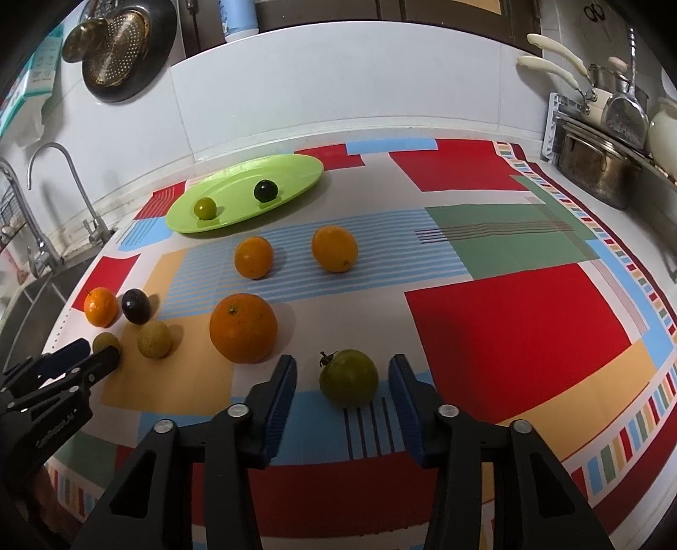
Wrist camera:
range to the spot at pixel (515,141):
374 mm.
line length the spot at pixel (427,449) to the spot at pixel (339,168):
360 mm.
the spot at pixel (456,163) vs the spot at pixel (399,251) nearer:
The spot at pixel (399,251).
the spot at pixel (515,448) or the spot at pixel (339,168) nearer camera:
The spot at pixel (515,448).
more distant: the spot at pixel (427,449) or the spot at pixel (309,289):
The spot at pixel (309,289).
